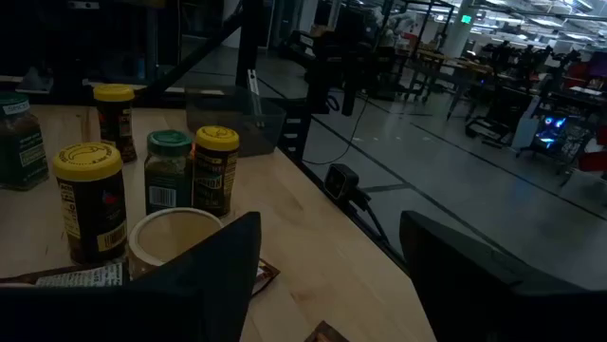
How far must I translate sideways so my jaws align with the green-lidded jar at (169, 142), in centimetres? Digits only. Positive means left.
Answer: +15.2
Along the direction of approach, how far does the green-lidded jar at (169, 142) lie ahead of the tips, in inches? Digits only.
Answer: 8.3
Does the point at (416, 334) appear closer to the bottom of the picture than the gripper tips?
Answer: yes
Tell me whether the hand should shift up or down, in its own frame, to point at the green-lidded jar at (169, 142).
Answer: down
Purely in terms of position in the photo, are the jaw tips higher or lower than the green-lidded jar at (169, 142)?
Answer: lower
